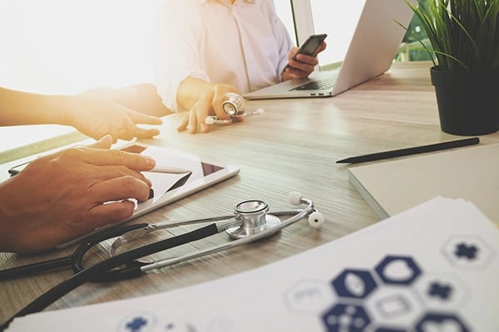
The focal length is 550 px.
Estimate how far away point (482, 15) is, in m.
0.56
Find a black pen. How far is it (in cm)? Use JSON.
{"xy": [411, 150], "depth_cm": 57.7}
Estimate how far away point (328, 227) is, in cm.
48.4
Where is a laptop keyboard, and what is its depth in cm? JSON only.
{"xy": [319, 83], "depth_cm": 108.9}
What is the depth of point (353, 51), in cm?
91.2
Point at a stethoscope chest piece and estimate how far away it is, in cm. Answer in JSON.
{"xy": [252, 219], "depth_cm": 49.0}
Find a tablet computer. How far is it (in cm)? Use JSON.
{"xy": [176, 175], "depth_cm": 64.4}
